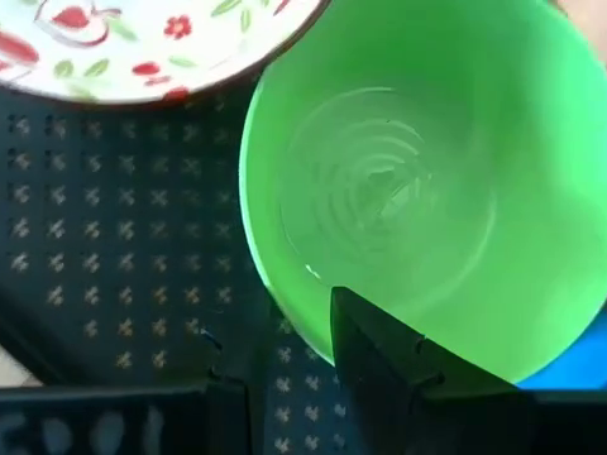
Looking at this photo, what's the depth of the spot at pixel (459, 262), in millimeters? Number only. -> 162
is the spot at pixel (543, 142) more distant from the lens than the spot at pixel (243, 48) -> Yes.
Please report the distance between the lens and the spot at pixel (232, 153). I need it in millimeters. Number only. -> 150
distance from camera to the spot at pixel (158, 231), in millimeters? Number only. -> 141
